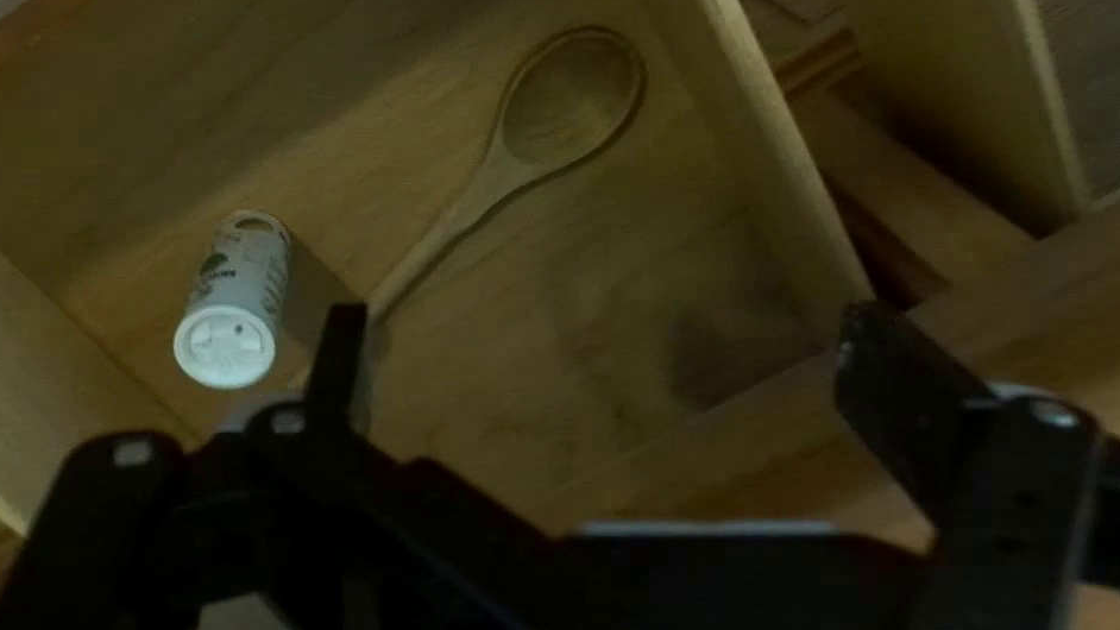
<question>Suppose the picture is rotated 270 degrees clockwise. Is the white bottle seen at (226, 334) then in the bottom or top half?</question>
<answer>bottom</answer>
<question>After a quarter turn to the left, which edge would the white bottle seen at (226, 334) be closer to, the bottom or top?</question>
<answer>bottom</answer>
